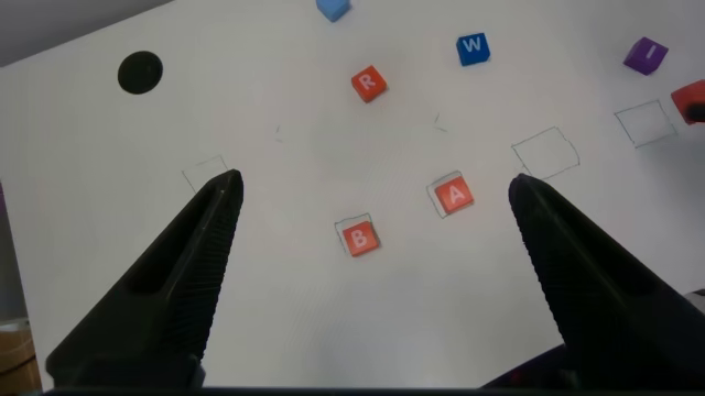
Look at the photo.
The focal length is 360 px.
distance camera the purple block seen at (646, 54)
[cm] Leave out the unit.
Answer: 39.3
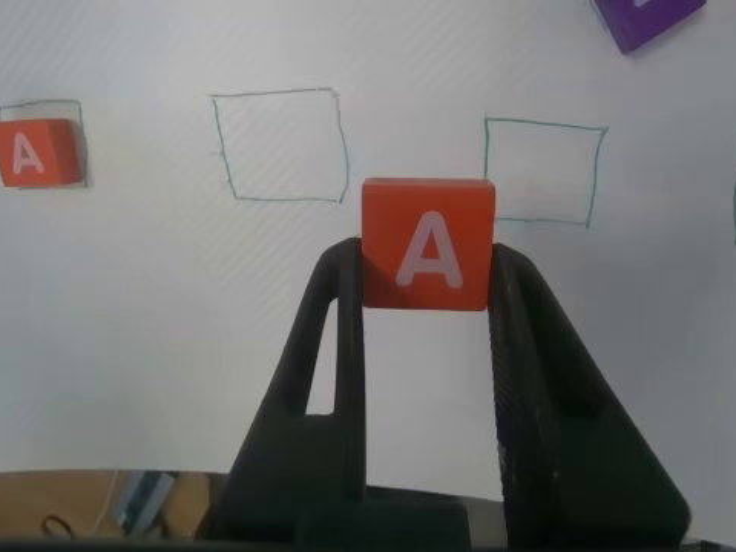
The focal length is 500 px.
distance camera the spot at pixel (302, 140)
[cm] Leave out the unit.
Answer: 23.0
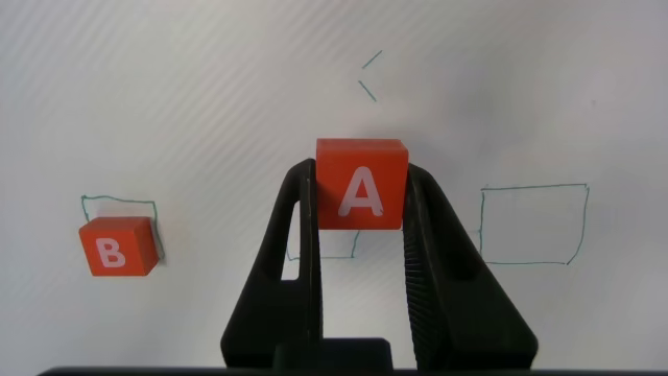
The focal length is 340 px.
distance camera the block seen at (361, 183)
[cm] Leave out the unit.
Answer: 10.8
